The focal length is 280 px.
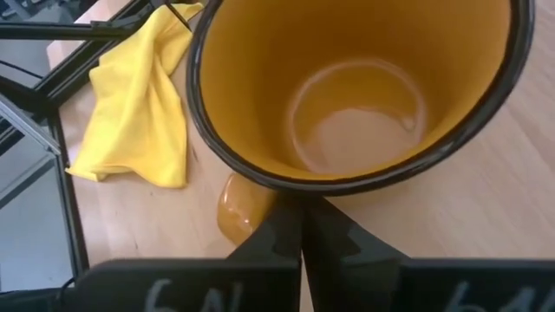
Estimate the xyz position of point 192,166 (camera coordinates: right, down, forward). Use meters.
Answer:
(-0.118, 0.014, 0.400)

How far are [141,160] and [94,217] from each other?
133 millimetres

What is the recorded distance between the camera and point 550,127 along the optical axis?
0.465 ft

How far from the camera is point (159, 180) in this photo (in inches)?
15.72

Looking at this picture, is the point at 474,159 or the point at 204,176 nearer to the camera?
the point at 474,159

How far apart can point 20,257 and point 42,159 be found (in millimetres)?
176

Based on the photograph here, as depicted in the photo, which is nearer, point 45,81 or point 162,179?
point 162,179

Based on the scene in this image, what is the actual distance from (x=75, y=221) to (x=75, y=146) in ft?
0.461

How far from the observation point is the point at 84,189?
47.2 centimetres

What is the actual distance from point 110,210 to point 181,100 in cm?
20.4

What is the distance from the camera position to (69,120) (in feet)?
1.768

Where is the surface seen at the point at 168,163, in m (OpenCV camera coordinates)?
(-0.152, 0.009, 0.399)

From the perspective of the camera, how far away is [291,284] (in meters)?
0.035

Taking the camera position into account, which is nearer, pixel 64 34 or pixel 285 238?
pixel 285 238

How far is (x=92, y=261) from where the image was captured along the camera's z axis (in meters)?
0.422

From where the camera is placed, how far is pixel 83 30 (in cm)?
47.8

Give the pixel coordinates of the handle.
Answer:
[243, 208]

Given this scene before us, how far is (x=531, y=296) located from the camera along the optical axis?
0.035m
